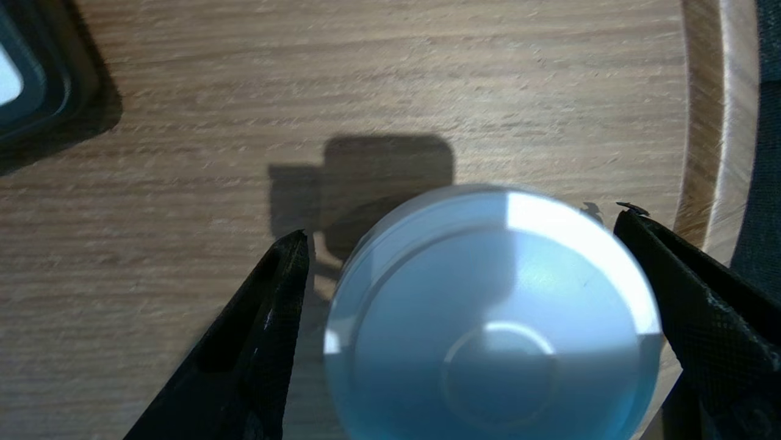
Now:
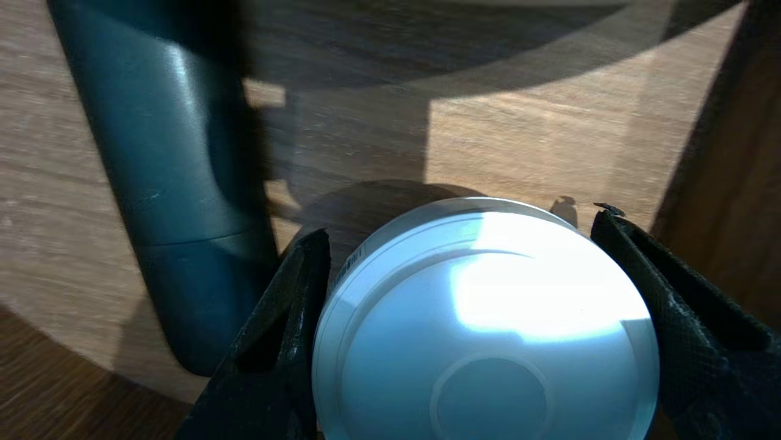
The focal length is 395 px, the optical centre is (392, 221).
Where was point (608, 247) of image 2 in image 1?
on the gripper
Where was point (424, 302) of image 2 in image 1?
moved
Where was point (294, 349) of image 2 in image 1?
on the gripper
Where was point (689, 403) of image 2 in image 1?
on the gripper
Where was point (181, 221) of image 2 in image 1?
out of view
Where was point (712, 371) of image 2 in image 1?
on the gripper
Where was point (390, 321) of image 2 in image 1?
moved
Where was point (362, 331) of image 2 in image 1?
moved
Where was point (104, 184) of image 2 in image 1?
out of view
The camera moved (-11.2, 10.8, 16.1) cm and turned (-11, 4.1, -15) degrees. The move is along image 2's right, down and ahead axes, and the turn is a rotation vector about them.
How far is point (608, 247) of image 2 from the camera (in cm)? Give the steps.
In image 1: it moves with the camera, so can't triangulate
Depth by eye ~ 9.3 cm
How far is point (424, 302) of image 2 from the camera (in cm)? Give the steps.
In image 1: it moved, so can't triangulate
Depth by eye ~ 6.8 cm
